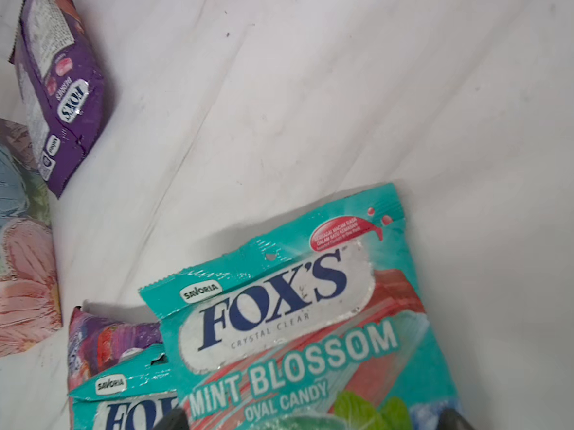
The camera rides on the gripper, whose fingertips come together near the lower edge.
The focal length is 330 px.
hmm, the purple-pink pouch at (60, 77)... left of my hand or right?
left
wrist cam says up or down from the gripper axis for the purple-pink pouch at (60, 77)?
up
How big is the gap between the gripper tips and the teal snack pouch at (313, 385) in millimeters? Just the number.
25
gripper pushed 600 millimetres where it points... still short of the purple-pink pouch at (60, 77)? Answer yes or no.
no
